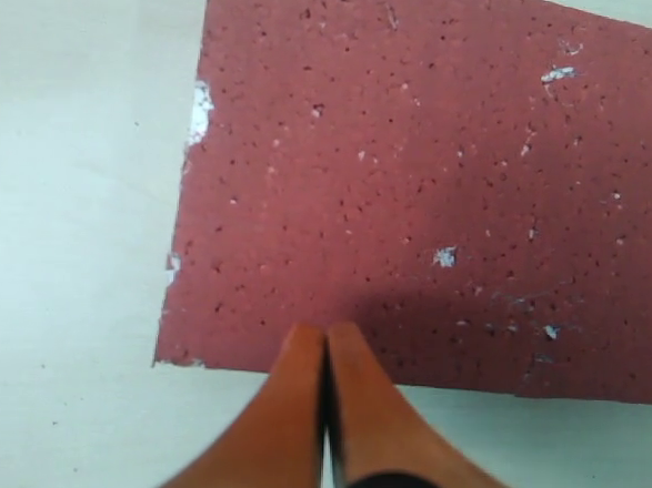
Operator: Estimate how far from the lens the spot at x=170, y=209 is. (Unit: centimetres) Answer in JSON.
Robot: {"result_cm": 18.8}
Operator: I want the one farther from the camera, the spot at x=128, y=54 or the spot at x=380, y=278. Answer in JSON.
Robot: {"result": "spot at x=128, y=54"}
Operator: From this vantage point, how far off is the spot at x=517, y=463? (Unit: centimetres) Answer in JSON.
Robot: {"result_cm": 22.7}
